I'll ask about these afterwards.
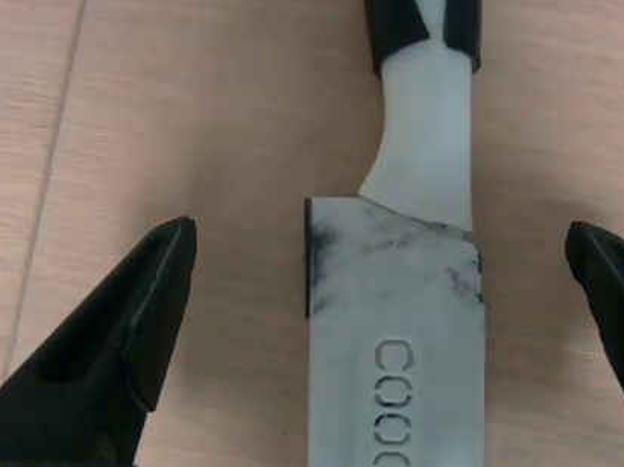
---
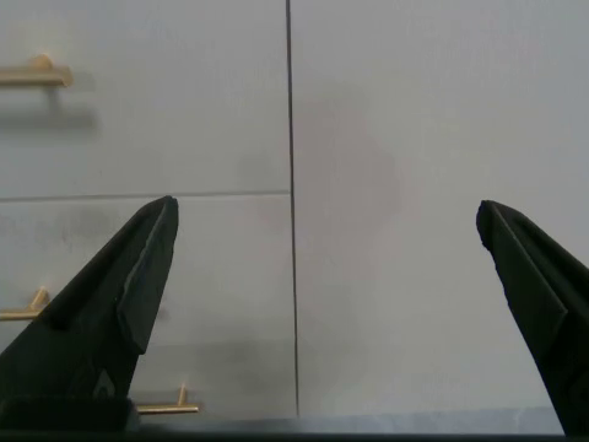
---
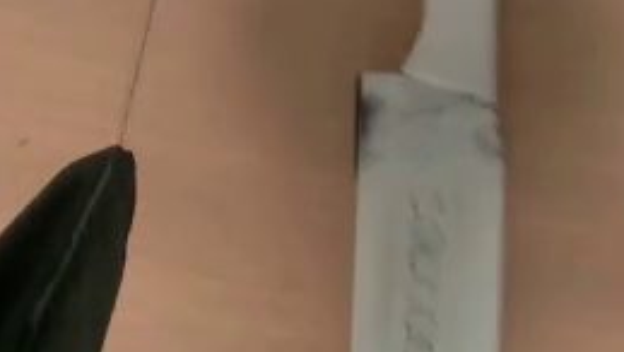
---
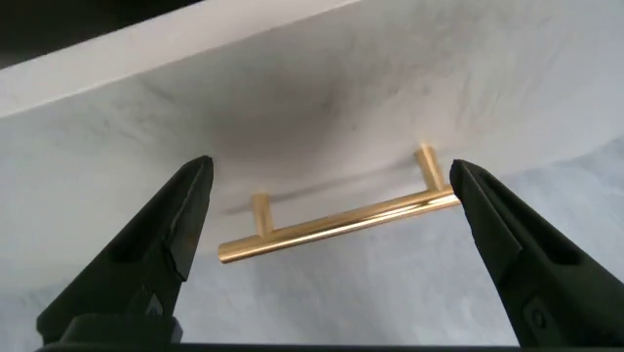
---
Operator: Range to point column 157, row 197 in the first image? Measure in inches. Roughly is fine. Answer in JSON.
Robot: {"answer_in": 6}
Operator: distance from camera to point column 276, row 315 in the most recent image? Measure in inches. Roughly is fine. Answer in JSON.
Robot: {"answer_in": 22}
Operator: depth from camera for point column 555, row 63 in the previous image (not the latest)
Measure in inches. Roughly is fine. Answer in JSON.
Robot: {"answer_in": 11}
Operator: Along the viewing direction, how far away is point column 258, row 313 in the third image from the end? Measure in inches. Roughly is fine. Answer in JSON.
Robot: {"answer_in": 17}
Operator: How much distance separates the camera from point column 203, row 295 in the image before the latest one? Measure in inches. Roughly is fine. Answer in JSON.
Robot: {"answer_in": 11}
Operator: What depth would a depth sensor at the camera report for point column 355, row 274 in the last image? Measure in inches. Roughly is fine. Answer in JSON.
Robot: {"answer_in": 21}
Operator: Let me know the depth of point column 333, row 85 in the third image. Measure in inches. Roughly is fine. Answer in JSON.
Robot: {"answer_in": 11}
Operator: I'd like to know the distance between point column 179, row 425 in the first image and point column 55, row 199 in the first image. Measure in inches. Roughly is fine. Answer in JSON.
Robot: {"answer_in": 3}
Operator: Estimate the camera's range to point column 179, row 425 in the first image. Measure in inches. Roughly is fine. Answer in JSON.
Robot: {"answer_in": 6}
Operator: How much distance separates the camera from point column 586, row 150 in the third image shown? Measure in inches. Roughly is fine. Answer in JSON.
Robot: {"answer_in": 10}
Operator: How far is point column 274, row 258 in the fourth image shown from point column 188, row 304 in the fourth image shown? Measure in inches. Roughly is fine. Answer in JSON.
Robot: {"answer_in": 7}
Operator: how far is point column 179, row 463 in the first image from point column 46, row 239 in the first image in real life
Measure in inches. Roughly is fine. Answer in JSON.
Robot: {"answer_in": 3}
